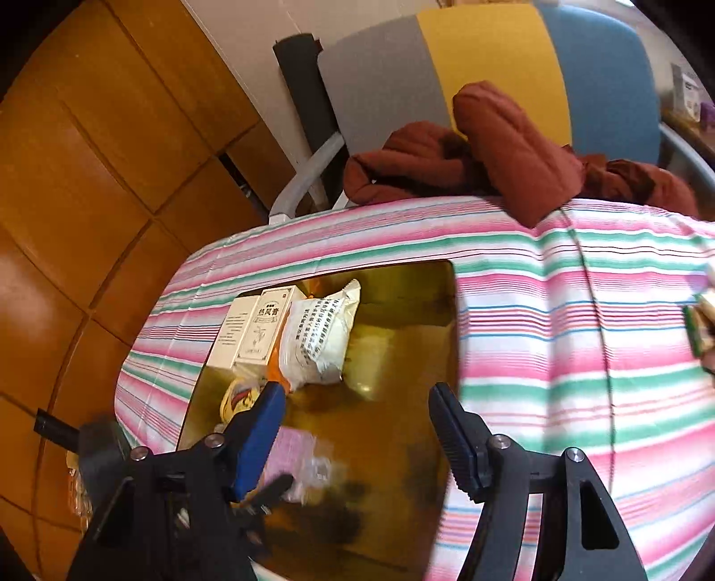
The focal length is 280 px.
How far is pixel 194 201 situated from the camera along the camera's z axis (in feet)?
2.731

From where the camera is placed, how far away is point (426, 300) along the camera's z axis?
0.906 feet

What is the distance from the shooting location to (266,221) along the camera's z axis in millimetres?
1179

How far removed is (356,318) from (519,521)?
0.878 ft

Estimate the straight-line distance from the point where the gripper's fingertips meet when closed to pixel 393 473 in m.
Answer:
0.119

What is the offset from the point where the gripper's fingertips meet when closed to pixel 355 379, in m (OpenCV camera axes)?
(-0.002, 0.028, 0.132)

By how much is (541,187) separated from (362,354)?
0.290m

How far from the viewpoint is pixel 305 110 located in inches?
32.99

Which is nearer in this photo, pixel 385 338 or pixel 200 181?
pixel 385 338

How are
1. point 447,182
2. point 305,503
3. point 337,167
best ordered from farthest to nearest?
point 337,167 > point 447,182 > point 305,503

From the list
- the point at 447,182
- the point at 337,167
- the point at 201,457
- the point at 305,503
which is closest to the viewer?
the point at 201,457

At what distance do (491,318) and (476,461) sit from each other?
19.4 centimetres

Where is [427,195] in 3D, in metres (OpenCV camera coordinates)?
(0.114, -0.187, 0.401)

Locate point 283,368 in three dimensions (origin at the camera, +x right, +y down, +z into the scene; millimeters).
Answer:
(-64, 49, 237)

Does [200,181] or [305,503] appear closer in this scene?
[305,503]

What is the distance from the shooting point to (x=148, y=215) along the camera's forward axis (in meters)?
0.676

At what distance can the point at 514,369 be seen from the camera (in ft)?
0.658

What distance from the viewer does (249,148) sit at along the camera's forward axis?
1.022 meters

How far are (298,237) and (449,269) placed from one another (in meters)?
0.312

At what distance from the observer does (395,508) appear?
17.7cm

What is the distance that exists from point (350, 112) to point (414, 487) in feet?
3.211

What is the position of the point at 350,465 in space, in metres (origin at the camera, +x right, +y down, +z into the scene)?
(-0.005, 0.132, 0.213)

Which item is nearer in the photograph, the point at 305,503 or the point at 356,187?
the point at 305,503

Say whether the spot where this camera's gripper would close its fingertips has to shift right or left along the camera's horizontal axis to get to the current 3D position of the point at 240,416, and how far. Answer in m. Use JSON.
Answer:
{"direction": "left", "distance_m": 0.042}

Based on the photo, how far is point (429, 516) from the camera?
16.2 centimetres

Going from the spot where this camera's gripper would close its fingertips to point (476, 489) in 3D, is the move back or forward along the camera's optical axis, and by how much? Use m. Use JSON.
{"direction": "back", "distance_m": 0.069}

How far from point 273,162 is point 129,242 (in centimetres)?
81.5
